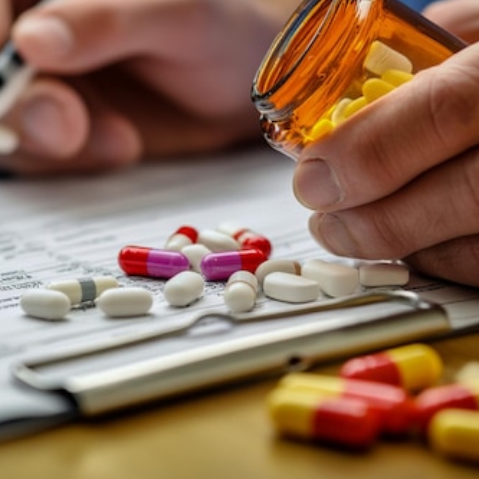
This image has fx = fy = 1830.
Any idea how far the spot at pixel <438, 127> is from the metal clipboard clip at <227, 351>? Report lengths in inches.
3.2

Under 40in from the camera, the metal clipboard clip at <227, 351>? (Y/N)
Y

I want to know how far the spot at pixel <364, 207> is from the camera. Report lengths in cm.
46.2

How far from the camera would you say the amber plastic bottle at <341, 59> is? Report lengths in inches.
17.5

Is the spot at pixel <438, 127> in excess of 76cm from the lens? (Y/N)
N

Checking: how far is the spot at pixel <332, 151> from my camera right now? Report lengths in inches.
17.6

